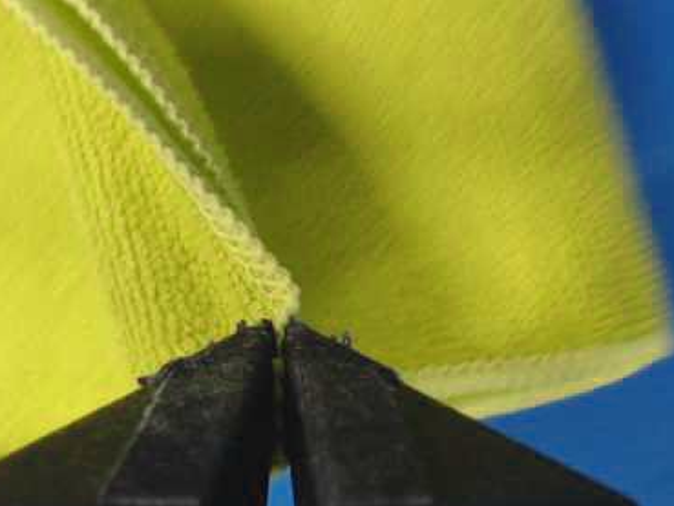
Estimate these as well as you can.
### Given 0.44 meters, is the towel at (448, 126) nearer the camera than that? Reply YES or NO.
YES

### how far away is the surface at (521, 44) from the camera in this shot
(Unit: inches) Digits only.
8.5

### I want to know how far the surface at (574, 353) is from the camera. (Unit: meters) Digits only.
0.204

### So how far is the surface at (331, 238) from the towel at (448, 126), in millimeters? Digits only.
29

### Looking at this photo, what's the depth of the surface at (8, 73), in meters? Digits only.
0.222

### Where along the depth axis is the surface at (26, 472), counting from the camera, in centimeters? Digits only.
9.0

